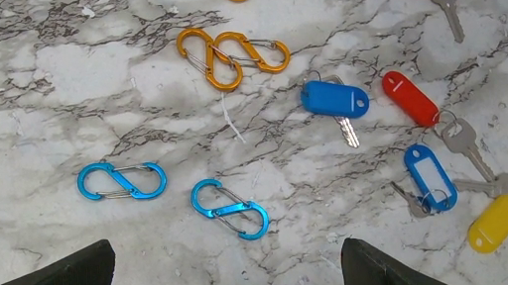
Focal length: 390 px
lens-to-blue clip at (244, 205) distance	24 cm.
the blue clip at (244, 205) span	5 cm.
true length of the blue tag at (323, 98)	5 cm.
